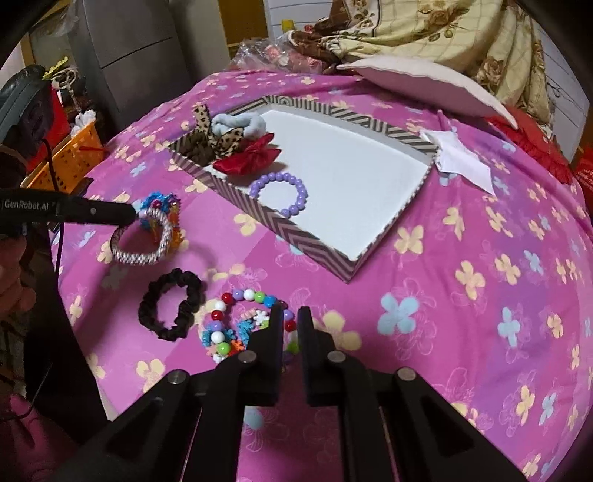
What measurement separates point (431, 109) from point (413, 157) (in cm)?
29.5

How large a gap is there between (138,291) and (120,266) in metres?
0.06

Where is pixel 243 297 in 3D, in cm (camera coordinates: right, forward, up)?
(-3.4, 17.7, -3.5)

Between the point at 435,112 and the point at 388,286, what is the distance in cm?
48.8

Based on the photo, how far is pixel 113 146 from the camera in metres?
0.48

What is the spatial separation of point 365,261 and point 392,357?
84 millimetres

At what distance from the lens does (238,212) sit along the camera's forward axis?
239 mm

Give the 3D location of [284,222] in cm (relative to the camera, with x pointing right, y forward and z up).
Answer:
(-0.1, 18.1, 2.5)

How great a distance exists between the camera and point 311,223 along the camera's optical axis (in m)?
0.22

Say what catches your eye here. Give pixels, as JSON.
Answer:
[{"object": "multicoloured bead bracelet", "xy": [226, 326]}]

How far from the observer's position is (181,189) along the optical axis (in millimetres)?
280

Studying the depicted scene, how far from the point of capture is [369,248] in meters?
0.16

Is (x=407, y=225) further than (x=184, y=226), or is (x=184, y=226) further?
(x=184, y=226)

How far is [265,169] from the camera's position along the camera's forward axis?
0.27 meters

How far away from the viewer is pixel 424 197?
0.734 ft

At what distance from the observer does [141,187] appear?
0.997 feet

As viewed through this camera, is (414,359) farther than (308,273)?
No
